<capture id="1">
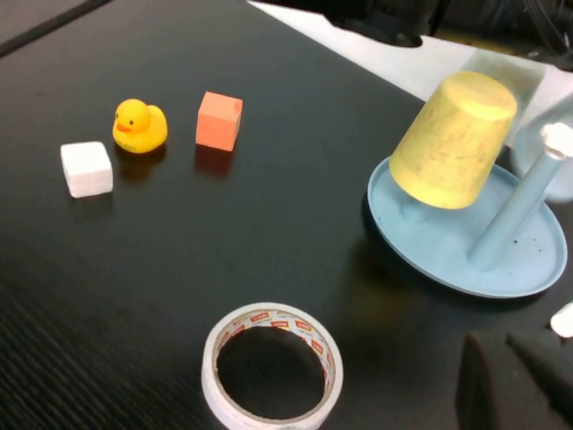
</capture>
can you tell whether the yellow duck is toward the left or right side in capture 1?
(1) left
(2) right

1

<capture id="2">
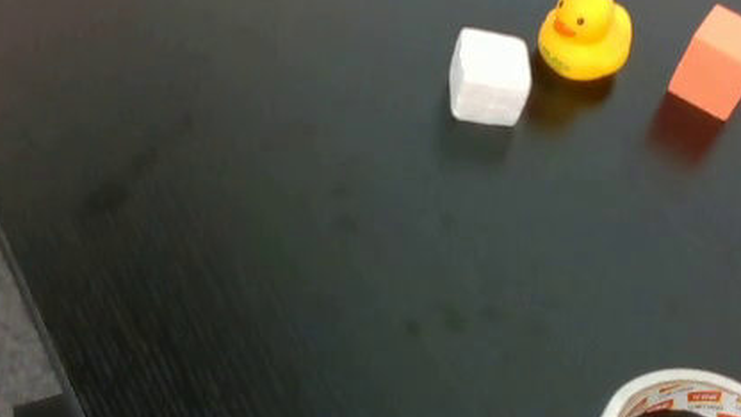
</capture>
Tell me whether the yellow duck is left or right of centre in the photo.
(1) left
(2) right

2

